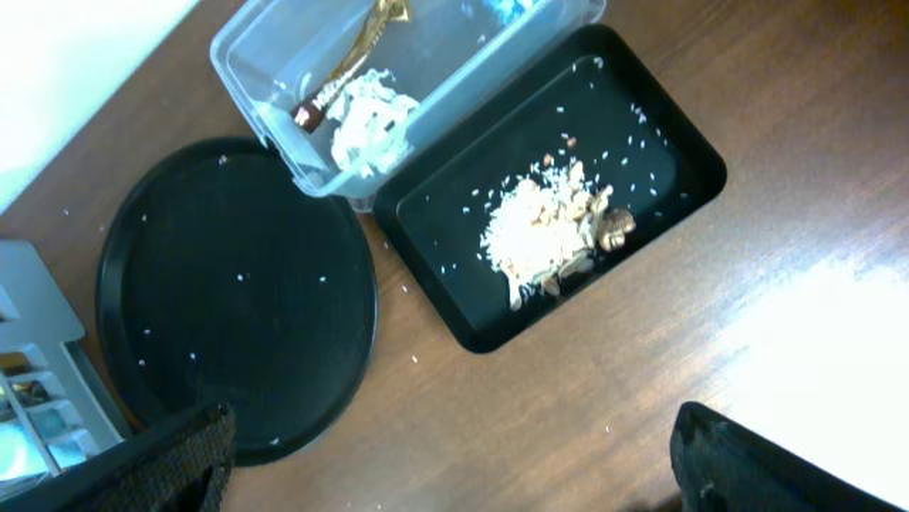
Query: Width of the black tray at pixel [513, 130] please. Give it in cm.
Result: 19.2 centimeters
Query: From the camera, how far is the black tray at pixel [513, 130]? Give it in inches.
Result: 17.7 inches
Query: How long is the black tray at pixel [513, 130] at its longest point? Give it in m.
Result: 0.277 meters
